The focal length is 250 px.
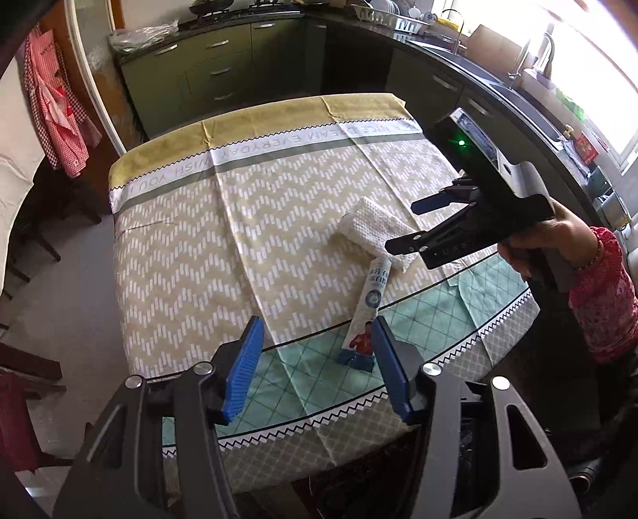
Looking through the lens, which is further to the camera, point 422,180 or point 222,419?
point 422,180

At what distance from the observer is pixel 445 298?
0.288m

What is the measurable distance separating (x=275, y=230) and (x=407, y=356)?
25.3cm

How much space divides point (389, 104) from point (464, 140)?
17.10 inches

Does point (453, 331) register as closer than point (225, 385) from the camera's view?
No

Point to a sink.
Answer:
(499, 80)

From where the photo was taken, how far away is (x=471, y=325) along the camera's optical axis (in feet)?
0.896

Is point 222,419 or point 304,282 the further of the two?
point 304,282

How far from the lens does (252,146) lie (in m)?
0.384

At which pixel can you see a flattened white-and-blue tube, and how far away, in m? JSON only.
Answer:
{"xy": [365, 315], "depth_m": 0.253}

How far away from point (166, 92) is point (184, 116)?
26.8cm

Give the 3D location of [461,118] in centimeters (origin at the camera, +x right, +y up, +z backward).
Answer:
(12.1, 11.9, -15.3)

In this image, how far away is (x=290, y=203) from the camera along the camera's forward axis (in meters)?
0.334

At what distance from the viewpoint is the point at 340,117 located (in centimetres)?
43.3

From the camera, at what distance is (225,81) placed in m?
1.298

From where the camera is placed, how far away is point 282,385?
233mm

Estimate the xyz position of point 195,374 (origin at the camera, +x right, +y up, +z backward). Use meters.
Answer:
(-0.045, -0.042, -0.076)

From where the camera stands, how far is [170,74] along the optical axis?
1.018 metres

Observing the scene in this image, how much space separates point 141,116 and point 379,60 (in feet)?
5.103
